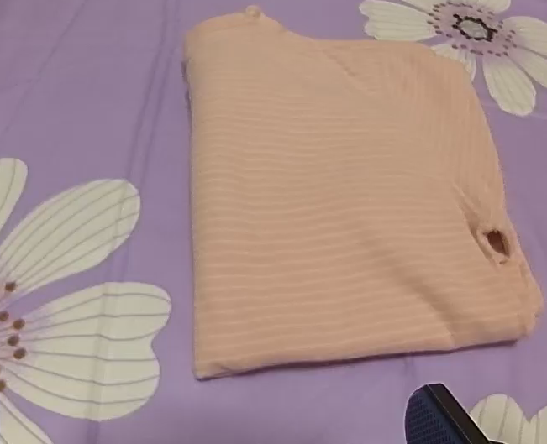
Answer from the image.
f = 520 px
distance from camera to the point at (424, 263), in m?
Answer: Looks like 0.255 metres.
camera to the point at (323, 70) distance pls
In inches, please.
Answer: Close to 13.7 inches.
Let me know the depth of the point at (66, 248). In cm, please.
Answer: It's about 26.5 centimetres away.
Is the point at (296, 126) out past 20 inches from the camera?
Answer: No.
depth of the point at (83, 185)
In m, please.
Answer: 0.293 metres from the camera.
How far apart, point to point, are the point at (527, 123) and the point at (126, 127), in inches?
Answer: Estimated: 12.3 inches.
